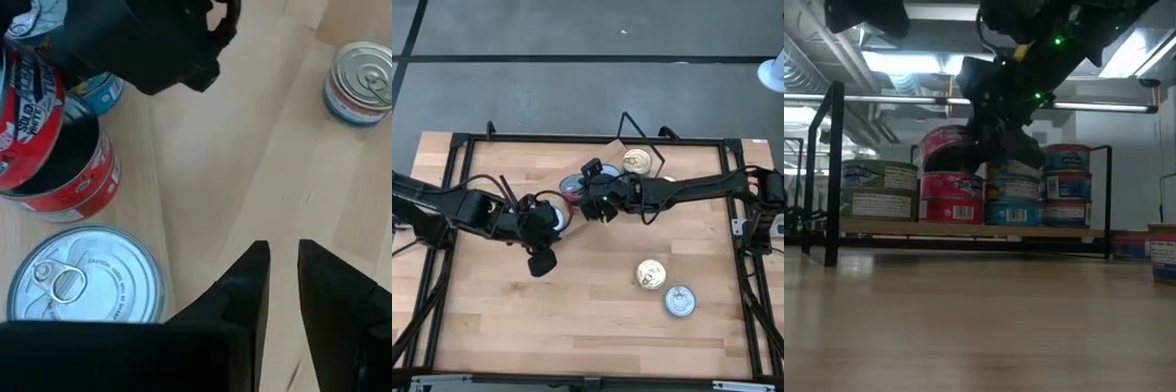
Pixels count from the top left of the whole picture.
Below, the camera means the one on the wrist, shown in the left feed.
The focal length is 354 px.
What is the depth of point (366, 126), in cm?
38.5
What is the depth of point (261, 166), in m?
0.359
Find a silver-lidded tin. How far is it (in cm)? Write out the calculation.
Location: (88, 288)
Edge pixels: (15, 273), (160, 273)
Size in the image = 160 − 15 = 145 px
Real size ≈ 8.4 cm
Depth = focal length × real size ÷ size in the image = 354 × 8.4 ÷ 145 = 20.5 cm
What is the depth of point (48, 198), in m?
0.228
